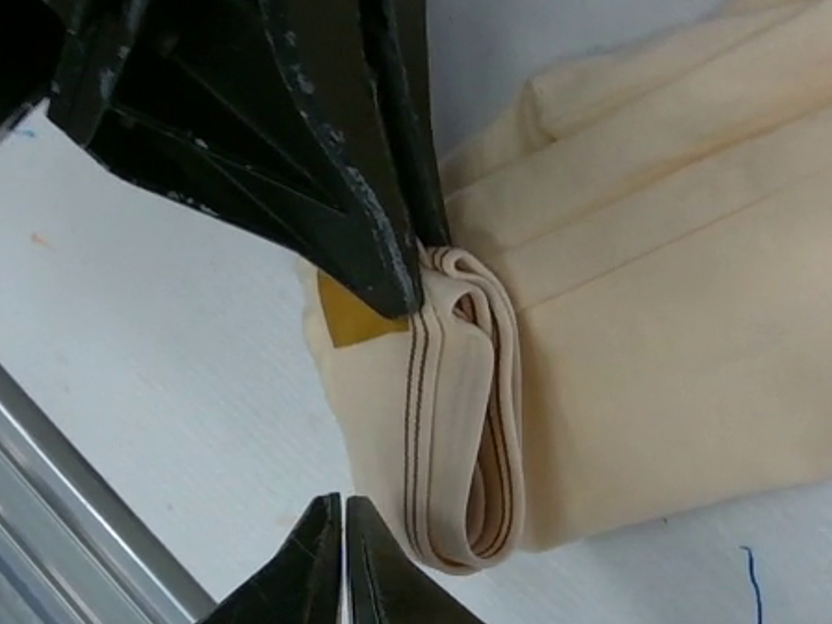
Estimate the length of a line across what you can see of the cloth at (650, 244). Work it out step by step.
Physical span ≈ 10.1 cm
Edge pixels: (601, 56), (717, 500)
Span in the image = √((717 − 601)² + (500 − 56)²) = 459 px
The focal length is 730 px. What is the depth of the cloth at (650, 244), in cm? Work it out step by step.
Distance from the camera = focal length × physical span ÷ span in the image = 730 × 10.1 ÷ 459 = 16.1 cm
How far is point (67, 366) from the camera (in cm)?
25.6
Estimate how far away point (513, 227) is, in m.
0.171
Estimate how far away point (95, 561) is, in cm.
27.4
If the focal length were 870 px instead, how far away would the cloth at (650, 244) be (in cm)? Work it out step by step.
Distance from the camera = focal length × physical span ÷ span in the image = 870 × 10.1 ÷ 459 = 19.1 cm
